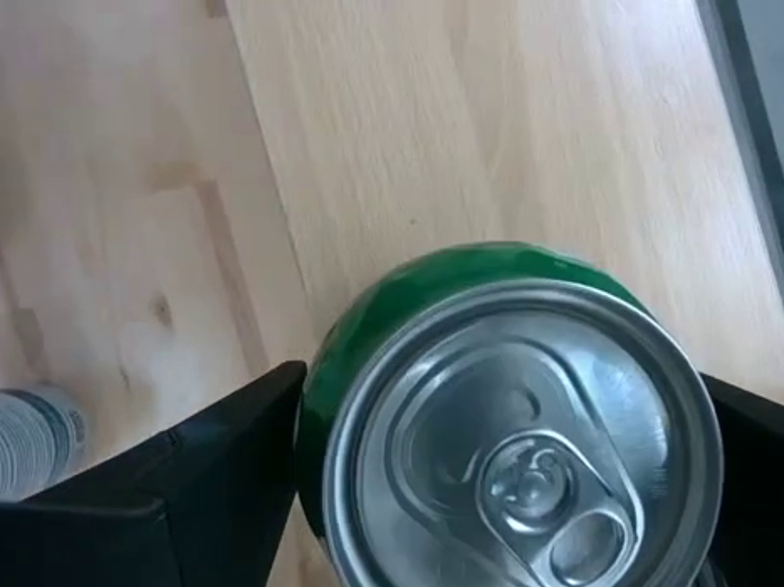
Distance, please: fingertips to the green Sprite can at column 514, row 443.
around 3.7 cm
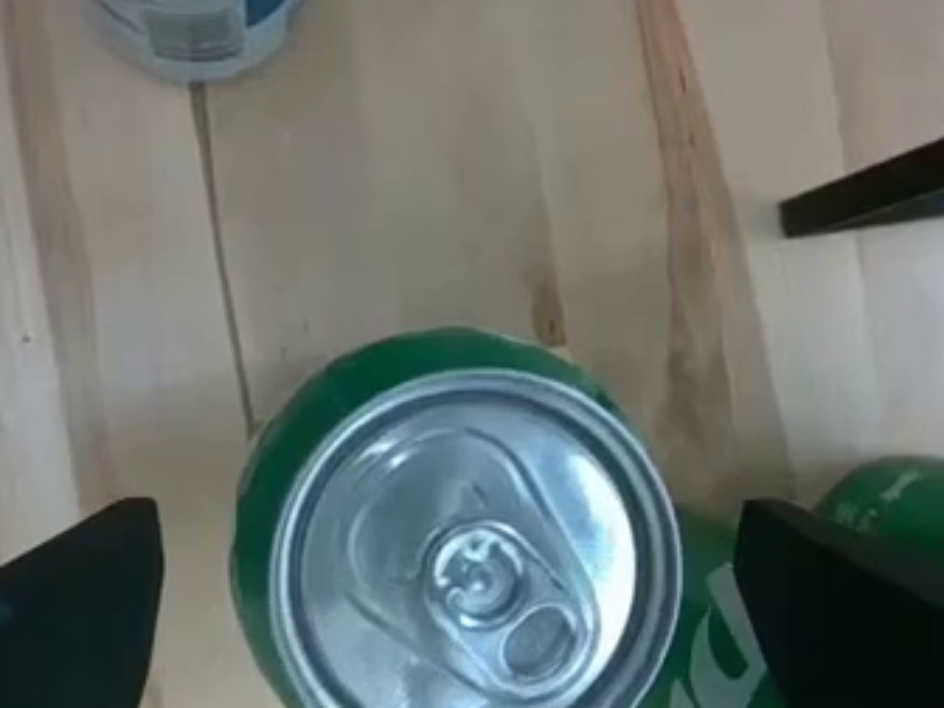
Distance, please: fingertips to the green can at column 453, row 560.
around 0.7 cm
